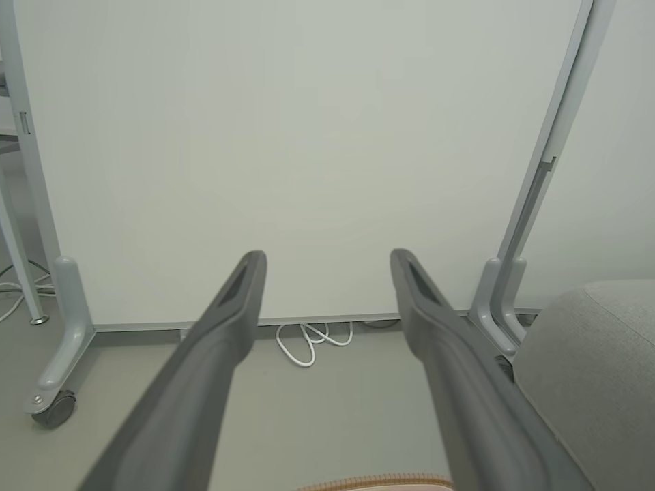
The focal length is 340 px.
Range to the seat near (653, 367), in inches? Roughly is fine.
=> 16 inches.
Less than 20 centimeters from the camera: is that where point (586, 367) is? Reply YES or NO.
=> NO.
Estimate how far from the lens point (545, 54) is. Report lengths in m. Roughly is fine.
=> 0.62 meters.
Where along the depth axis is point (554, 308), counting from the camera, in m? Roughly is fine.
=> 0.58 meters.
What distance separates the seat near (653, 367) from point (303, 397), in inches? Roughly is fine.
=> 23 inches.
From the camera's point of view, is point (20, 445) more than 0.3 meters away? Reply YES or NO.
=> YES.
